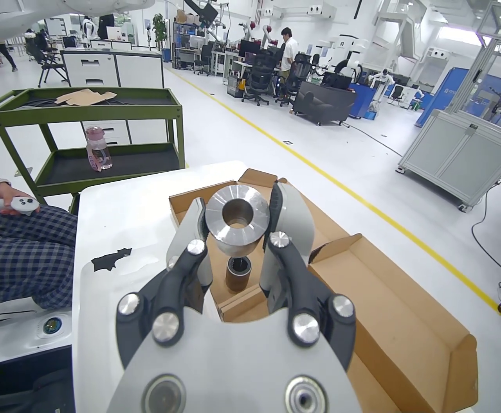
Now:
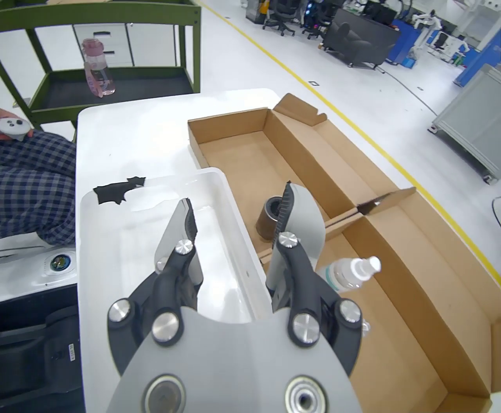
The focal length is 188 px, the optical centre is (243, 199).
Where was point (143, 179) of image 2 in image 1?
[130, 249]
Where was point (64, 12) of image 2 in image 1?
[73, 112]
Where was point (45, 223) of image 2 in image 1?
[41, 288]
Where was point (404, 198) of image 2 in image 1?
[353, 243]
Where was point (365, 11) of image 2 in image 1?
[324, 81]
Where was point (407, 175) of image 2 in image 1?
[383, 214]
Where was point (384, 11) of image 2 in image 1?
[340, 79]
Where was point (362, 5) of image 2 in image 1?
[321, 76]
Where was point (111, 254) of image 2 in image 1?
[101, 313]
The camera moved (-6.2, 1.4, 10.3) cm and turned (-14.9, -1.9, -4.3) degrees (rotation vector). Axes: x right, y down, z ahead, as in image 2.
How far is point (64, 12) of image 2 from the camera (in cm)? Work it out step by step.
Match in image 1: (73, 112)
Lens distortion: too large to triangulate
Estimated depth ≈ 44.7 cm
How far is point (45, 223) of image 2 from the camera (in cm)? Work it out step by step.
Match in image 1: (41, 288)
Lens distortion: too large to triangulate
Estimated depth ≈ 45.8 cm
